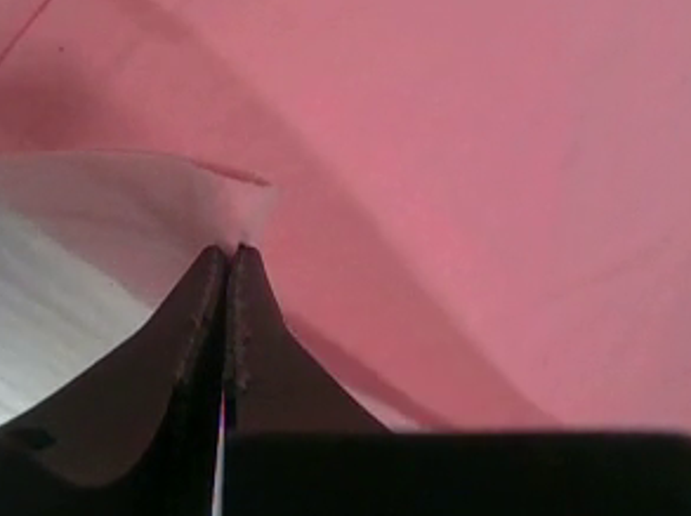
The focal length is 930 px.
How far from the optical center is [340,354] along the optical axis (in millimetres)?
296

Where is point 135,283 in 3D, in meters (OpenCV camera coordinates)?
(-0.053, 0.006, 0.233)

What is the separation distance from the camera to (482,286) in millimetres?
323

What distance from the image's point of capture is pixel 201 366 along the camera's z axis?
101 mm

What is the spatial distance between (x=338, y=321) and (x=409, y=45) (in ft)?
0.287

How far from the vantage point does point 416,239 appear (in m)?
0.291

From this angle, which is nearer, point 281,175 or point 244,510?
point 244,510

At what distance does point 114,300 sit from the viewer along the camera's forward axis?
234 millimetres

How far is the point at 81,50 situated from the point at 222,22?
0.035 metres

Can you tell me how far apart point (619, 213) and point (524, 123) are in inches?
2.99

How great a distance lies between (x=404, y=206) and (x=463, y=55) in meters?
0.048

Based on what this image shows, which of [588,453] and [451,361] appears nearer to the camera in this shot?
[588,453]

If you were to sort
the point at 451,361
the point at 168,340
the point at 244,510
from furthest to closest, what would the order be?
1. the point at 451,361
2. the point at 168,340
3. the point at 244,510

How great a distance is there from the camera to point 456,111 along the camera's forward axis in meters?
0.275

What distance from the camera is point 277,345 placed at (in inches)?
4.08

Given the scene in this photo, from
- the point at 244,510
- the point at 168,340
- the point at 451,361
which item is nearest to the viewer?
the point at 244,510

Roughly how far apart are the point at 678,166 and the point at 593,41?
86 mm

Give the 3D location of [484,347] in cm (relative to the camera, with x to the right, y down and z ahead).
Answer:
(4.9, 3.1, 34.1)

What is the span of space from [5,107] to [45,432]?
0.133 m

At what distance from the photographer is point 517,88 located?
28.7 centimetres

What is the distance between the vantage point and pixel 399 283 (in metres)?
0.297

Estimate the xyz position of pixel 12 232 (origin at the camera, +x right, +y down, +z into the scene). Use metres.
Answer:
(-0.077, -0.006, 0.208)
